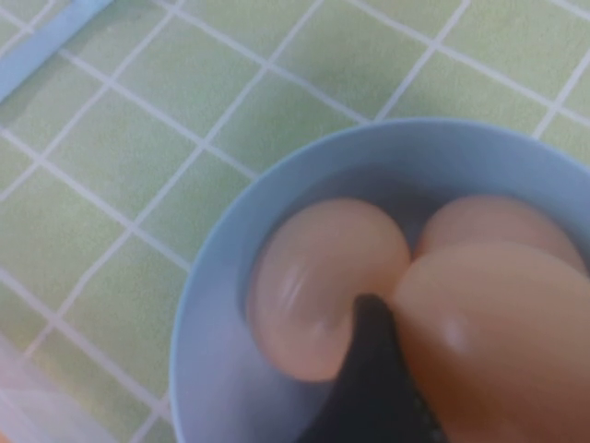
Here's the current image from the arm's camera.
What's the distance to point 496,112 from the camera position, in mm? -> ~207 mm
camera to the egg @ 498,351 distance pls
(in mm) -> ~96 mm
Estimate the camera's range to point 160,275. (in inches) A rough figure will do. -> ~8 in
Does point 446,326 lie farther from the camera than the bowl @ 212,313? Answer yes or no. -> no
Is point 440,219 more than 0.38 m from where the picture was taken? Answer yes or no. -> no
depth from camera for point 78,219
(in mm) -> ~217 mm
